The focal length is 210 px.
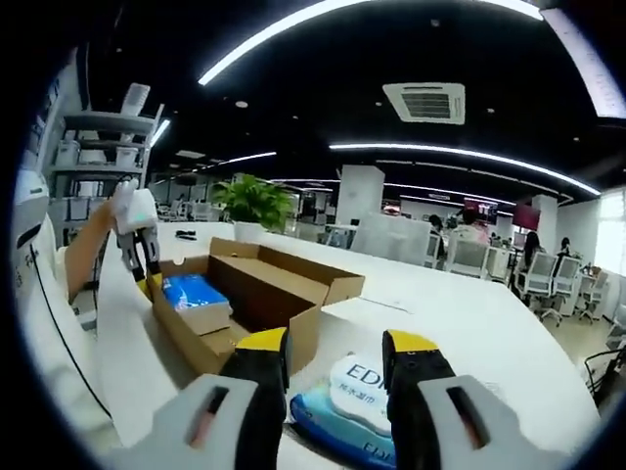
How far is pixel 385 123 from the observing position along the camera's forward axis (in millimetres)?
2883

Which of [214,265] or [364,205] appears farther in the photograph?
[364,205]

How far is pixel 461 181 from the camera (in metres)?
4.17

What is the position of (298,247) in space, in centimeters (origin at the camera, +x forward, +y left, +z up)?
(113.2, 16.8, -4.5)

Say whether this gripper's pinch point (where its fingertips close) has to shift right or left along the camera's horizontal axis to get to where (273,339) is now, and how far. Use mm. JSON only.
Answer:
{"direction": "left", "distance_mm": 40}

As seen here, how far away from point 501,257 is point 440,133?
2788 millimetres

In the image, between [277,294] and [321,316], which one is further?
[321,316]

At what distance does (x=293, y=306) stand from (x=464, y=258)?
7.692 ft

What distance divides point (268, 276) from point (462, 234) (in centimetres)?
241.6

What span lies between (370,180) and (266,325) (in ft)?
17.00

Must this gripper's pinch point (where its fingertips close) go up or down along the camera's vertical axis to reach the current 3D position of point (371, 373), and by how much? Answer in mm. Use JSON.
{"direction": "down", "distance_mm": 71}

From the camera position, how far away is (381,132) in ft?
10.53

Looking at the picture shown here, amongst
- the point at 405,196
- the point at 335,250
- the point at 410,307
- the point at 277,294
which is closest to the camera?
the point at 277,294

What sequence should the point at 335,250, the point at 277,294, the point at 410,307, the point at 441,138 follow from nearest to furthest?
the point at 277,294 < the point at 410,307 < the point at 335,250 < the point at 441,138

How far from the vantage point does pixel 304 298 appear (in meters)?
0.27

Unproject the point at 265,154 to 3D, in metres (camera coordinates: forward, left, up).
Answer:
(4.738, 1.617, 2.155)

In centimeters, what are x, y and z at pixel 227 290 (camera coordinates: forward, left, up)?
(35.2, 19.5, -9.8)

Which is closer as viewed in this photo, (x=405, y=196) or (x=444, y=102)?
(x=444, y=102)

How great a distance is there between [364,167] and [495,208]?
3434mm

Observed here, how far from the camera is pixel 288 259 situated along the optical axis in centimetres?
48.0

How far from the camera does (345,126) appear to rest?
325.4cm

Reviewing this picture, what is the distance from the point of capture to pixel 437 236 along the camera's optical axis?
2318mm

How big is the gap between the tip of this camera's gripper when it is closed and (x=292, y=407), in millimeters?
110

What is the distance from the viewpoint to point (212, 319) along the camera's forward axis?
0.27 metres

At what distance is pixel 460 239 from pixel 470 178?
10.635 feet

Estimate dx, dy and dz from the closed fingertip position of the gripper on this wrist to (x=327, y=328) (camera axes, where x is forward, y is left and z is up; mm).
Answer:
(230, 15, -111)

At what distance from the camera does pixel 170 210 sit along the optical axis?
4.21 m
